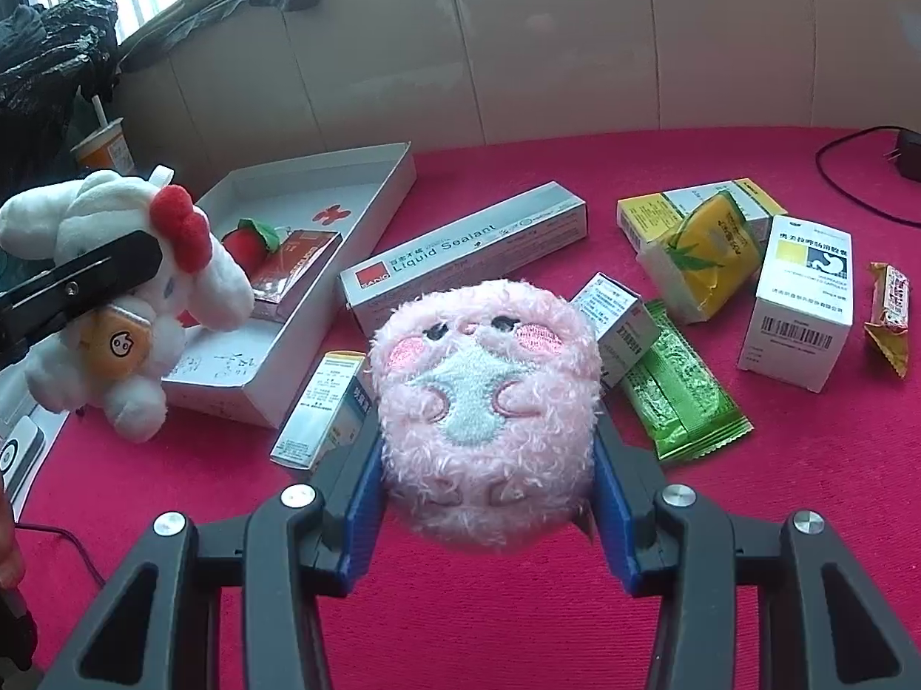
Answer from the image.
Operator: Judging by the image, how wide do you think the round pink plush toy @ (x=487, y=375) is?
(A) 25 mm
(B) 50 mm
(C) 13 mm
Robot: (B) 50 mm
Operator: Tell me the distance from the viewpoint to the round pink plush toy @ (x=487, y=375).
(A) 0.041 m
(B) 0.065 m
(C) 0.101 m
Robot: (C) 0.101 m
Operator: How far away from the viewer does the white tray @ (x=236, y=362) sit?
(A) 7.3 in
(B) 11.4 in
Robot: (B) 11.4 in
